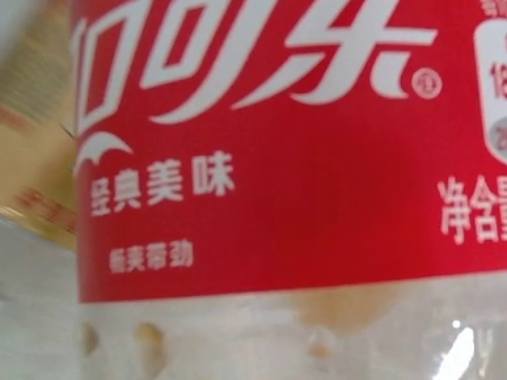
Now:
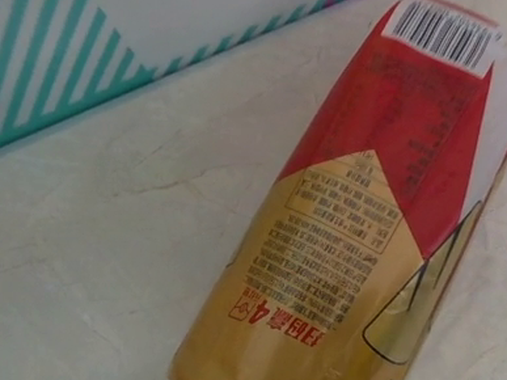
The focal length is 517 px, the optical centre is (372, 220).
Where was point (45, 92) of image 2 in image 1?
out of view
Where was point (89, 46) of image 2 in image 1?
out of view
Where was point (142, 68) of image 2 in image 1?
out of view
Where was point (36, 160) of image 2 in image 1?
out of view
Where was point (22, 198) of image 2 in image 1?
out of view
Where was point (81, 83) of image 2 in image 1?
out of view
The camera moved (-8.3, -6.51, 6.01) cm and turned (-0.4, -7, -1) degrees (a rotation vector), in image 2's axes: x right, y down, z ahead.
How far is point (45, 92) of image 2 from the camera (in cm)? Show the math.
In image 1: out of view, so can't triangulate
Estimated depth ≈ 21.3 cm
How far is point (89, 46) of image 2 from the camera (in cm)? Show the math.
In image 1: out of view, so can't triangulate
Estimated depth ≈ 20.3 cm
